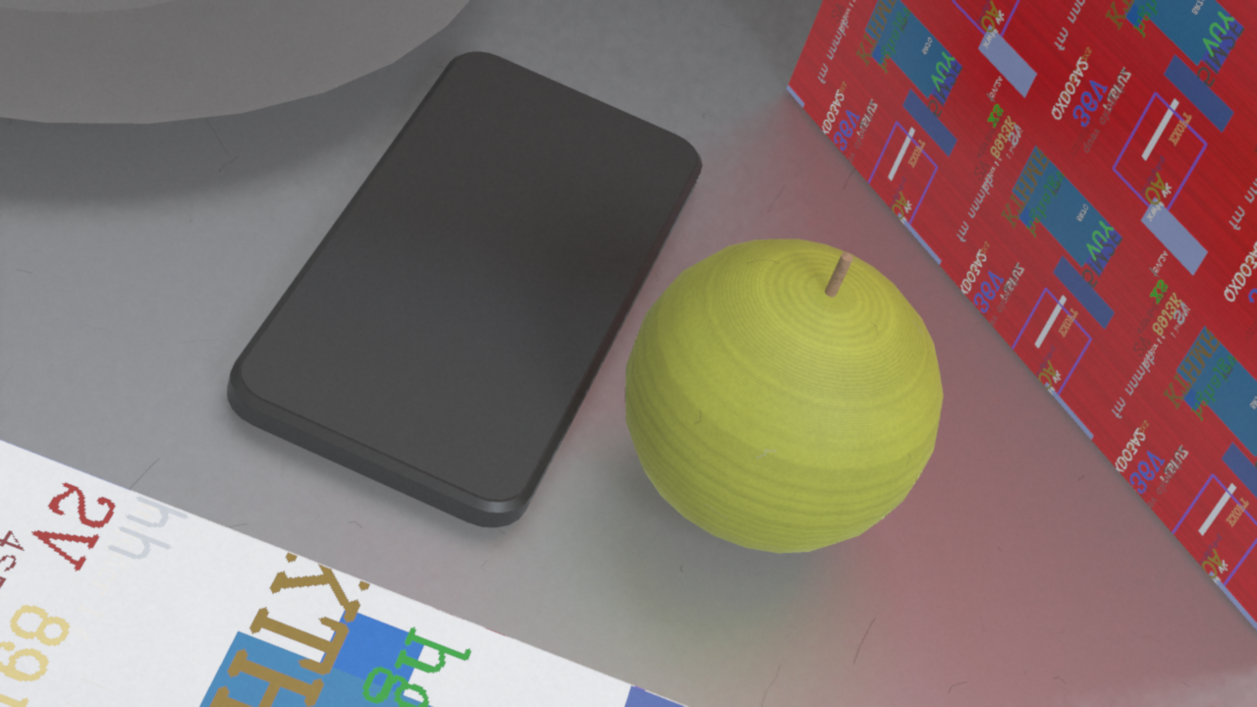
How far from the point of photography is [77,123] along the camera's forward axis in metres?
0.52

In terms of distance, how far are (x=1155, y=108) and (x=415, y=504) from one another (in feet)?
0.60

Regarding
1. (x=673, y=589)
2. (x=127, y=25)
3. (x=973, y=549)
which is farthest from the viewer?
(x=127, y=25)

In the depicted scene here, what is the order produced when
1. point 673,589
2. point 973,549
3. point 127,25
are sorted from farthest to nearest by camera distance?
point 127,25, point 973,549, point 673,589

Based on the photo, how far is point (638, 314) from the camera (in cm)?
52.8

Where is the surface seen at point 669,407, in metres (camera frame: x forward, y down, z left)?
(0.455, 0.011, -0.008)

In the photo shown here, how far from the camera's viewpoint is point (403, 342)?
49.0cm

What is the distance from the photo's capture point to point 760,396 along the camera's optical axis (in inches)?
17.52

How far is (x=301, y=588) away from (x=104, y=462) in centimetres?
22.0

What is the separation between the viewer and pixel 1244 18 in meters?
0.47

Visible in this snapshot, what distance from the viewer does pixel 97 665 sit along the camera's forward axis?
23.3 cm

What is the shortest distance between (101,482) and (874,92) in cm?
35.7

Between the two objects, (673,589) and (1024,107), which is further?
(1024,107)

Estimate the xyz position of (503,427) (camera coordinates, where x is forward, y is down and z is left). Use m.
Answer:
(0.480, 0.016, 0.027)

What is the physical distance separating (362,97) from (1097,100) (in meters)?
0.18

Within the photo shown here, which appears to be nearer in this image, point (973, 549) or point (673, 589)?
point (673, 589)

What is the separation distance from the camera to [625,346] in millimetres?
520

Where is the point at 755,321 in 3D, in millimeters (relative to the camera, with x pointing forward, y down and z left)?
(450, -6, -25)

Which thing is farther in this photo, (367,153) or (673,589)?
(367,153)

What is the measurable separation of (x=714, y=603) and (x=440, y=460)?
0.07 metres

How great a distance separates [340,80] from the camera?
0.53 m

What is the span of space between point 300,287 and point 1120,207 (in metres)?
0.19

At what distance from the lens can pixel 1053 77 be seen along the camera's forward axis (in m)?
0.52
